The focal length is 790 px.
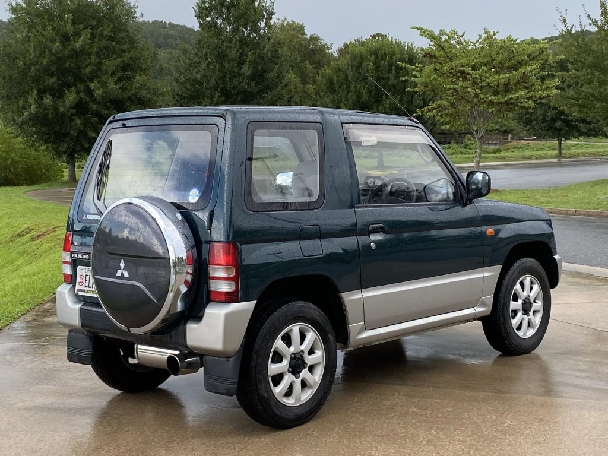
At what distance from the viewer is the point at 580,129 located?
2055 inches

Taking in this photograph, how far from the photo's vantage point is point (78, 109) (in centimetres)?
3694

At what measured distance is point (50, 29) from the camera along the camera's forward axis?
1423 inches

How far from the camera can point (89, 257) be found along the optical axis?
4930 millimetres

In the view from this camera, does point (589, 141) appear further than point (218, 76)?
Yes

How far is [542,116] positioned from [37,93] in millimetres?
31433

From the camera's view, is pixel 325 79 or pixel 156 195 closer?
pixel 156 195

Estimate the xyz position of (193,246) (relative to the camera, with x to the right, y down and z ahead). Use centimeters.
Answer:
(-62, 10, 441)

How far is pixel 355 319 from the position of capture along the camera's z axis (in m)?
5.08

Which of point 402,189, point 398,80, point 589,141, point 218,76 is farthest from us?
point 589,141

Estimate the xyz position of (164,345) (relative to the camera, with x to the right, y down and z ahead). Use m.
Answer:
(-0.81, 0.68, 4.59)

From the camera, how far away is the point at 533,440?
444cm

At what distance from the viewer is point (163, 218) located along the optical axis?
173 inches

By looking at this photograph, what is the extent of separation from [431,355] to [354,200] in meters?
1.92

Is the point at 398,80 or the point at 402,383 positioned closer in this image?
the point at 402,383

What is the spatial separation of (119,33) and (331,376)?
118 ft

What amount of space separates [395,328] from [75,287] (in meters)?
2.12

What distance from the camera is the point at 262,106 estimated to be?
507cm

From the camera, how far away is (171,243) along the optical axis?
435 centimetres

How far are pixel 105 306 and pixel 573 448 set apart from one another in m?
2.77

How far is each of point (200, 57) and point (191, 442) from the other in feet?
132

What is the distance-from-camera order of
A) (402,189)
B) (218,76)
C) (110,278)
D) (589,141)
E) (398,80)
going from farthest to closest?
(589,141) → (398,80) → (218,76) → (402,189) → (110,278)

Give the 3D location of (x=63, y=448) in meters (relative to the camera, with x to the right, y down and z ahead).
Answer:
(-1.36, 1.25, 4.47)
